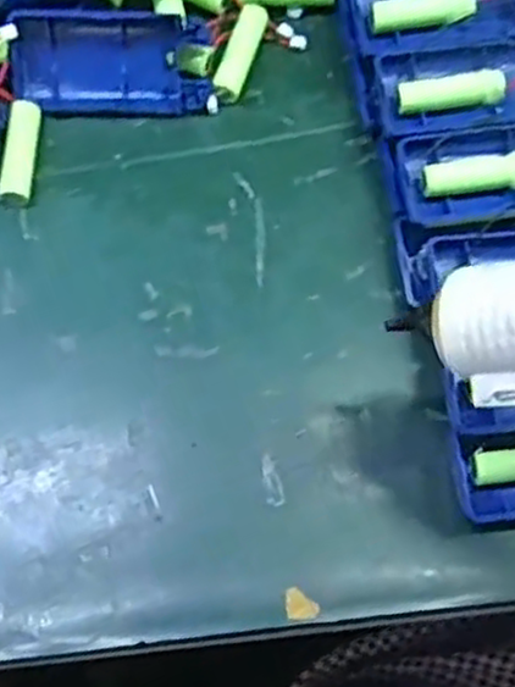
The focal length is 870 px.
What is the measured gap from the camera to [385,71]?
1.375ft

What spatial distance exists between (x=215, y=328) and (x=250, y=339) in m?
0.017

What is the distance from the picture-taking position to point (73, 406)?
1.253 feet

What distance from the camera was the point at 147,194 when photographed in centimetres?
41.8

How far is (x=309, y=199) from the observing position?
1.398ft

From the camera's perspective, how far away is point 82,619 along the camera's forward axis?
1.142 feet

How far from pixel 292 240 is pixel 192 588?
0.552 feet

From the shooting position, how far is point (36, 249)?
407 millimetres

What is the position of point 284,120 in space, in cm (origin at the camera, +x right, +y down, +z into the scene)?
(1.3, -11.1, 44.1)

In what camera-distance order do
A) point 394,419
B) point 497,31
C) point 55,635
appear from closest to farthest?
1. point 55,635
2. point 394,419
3. point 497,31

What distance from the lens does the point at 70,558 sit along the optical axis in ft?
1.175

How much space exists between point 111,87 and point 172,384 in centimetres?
15.7

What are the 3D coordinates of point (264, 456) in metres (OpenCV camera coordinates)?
(0.003, 0.050, 0.377)

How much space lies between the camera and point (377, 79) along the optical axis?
42.0 cm

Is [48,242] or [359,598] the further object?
[48,242]

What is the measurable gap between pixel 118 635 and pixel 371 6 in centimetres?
31.1

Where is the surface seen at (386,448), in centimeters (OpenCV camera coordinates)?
(5.7, 4.7, 38.2)

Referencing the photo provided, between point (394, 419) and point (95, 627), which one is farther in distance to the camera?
point (394, 419)

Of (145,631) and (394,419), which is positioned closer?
(145,631)

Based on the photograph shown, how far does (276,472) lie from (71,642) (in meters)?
0.110

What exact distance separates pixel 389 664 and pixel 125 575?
31.7 cm

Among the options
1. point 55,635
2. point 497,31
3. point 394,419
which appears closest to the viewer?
point 55,635

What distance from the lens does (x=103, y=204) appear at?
1.364 feet
